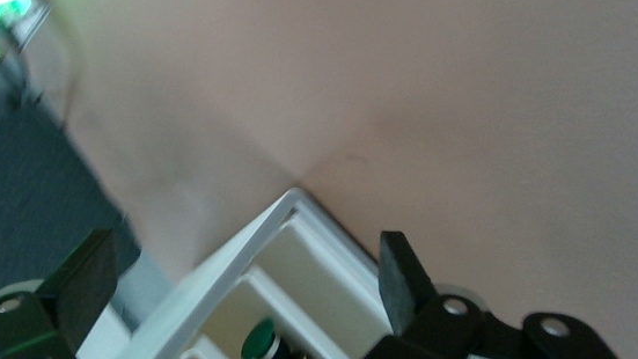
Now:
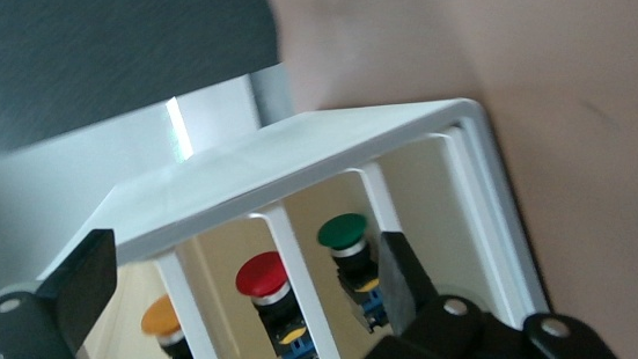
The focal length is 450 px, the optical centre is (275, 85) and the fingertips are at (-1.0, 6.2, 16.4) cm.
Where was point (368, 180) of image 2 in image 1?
[255, 279]
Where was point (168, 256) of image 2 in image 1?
out of view
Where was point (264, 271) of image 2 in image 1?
out of view
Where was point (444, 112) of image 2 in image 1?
[281, 206]
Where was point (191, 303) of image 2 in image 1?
out of view
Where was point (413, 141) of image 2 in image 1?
[273, 238]
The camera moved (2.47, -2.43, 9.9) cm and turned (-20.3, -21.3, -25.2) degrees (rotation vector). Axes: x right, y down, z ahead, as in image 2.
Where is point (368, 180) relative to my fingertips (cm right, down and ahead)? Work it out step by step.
In image 1: (255, 279)
Lens distortion: small
Corrected for the turn = (255, 279) rotated by (20.3, 21.3, 25.2) degrees = (374, 125)
Parallax in y = 125 − 180 = -55 px
Pixels from centre = 125 − 85 = 40 px
Depth = (focal length × move down − pixels from centre × move ahead) ÷ parallax = (450 × (-2.43) − 40 × 9.9) ÷ (-55) = (-1093.5 − 396) ÷ (-55) = -1489.5 ÷ (-55) = 27.1 cm
Right of the camera = (x − centre x) × depth ÷ focal length = (368 − 275) × 27.1 ÷ 450 = 5.6 cm
Down from the camera = (y − centre y) × depth ÷ focal length = (180 − 85) × 27.1 ÷ 450 = 5.7 cm
From the fingertips = (right, down, depth) − fingertips = (5.6, 5.7, 27.1) − (-1.0, 6.2, 16.4) = (6.6, -0.5, 10.7) cm
Between the fingers? no
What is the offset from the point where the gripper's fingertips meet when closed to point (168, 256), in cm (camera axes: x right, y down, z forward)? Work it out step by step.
In image 1: out of view, so can't triangulate
Estimated depth ≈ 24.8 cm
Right of the camera = (x − centre x) × depth ÷ focal length = (168 − 275) × 24.8 ÷ 450 = -5.9 cm
Down from the camera = (y − centre y) × depth ÷ focal length = (256 − 85) × 24.8 ÷ 450 = 9.4 cm
From the fingertips = (right, down, depth) − fingertips = (-5.9, 9.4, 24.8) − (-1.0, 6.2, 16.4) = (-4.9, 3.2, 8.4) cm
Between the fingers? no
